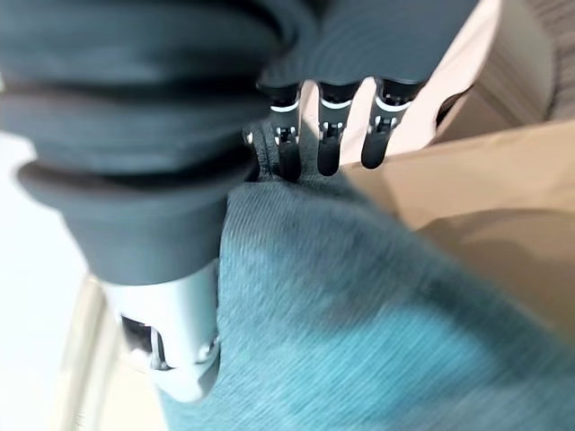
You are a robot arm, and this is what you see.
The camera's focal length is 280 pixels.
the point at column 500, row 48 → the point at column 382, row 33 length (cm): 52.3
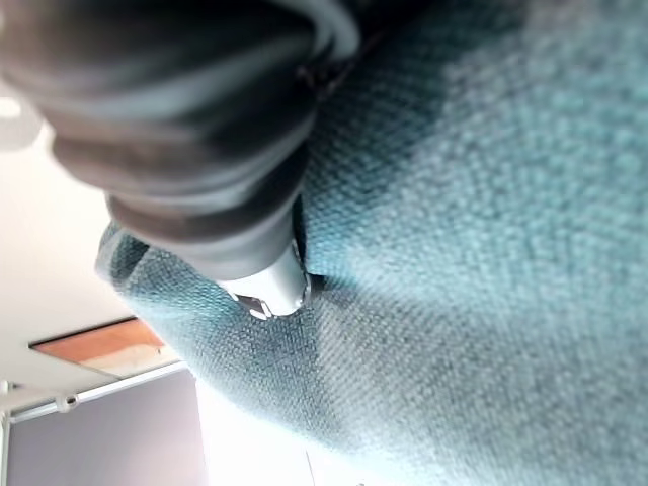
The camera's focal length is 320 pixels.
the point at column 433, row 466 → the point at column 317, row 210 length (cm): 8.9
